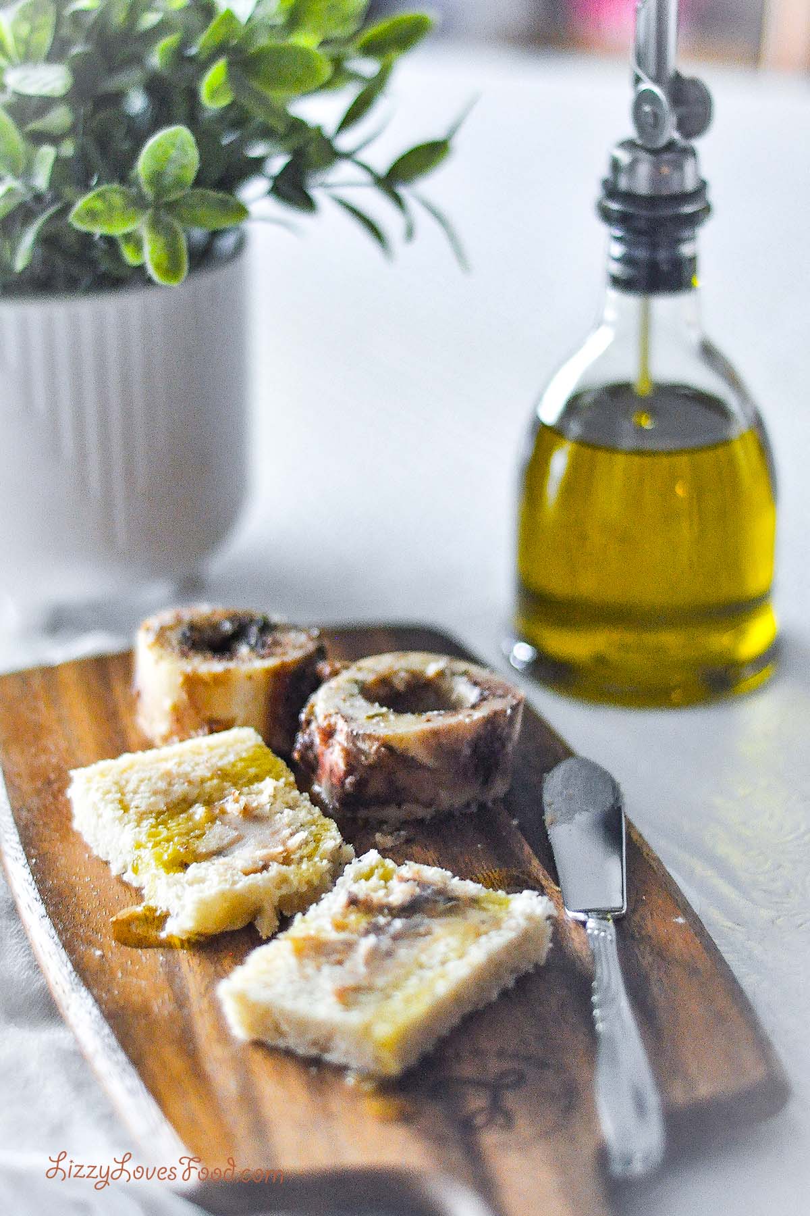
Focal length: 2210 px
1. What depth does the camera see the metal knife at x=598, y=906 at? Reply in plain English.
Roughly 635 mm.
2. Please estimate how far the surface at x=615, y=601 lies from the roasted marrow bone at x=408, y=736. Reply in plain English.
Estimated: 122 mm.
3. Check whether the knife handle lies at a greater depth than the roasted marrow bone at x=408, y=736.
Nope.
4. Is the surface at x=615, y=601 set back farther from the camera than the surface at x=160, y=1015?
Yep.
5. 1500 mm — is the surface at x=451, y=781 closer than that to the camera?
Yep.
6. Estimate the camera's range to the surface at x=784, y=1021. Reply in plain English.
About 618 mm.
